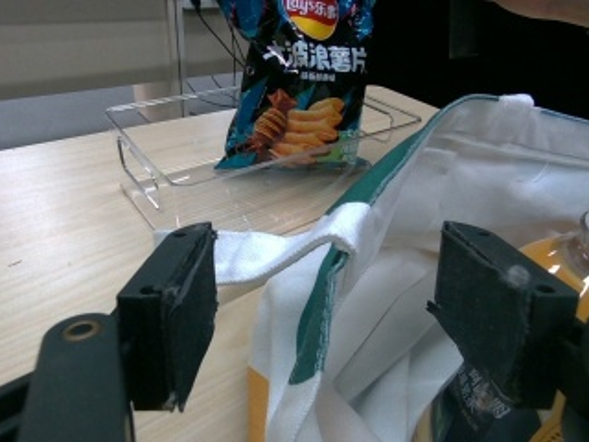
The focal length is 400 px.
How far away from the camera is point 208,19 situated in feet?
5.079

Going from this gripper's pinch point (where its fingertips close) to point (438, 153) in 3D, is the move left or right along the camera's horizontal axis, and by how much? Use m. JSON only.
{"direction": "right", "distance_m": 0.081}

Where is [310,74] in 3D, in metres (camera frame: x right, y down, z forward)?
(0.014, -0.128, 0.347)

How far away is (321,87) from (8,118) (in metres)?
2.148

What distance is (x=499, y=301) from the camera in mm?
77

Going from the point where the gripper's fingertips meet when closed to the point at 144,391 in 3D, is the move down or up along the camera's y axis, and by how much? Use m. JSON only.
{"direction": "down", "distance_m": 0.024}

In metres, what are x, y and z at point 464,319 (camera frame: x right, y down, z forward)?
(0.039, 0.022, 0.090)

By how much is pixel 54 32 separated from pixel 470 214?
1.512 metres

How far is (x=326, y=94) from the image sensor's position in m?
0.361

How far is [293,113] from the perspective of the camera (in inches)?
14.33

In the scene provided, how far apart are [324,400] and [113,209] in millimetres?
252

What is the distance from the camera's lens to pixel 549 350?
0.230ft

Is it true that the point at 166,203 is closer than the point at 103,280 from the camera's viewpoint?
No

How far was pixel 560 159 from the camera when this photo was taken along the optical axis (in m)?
0.270

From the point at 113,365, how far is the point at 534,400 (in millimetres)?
73

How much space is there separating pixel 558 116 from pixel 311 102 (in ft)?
0.626

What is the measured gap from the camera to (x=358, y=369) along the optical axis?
23.9 cm

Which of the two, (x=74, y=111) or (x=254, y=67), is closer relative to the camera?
(x=254, y=67)

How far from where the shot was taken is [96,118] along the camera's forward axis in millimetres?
2023

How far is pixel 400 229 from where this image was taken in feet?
0.911

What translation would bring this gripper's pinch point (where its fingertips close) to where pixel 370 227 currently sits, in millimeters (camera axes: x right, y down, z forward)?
(18, -4, 37)

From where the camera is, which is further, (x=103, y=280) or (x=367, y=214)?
(x=103, y=280)

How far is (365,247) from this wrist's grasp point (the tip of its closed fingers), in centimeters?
3.7

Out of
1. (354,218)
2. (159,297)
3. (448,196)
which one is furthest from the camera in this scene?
(448,196)

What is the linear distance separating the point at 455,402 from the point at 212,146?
0.379 metres

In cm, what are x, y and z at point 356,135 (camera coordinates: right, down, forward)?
(6.2, -8.6, 40.1)

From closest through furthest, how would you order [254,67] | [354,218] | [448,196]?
[354,218], [448,196], [254,67]
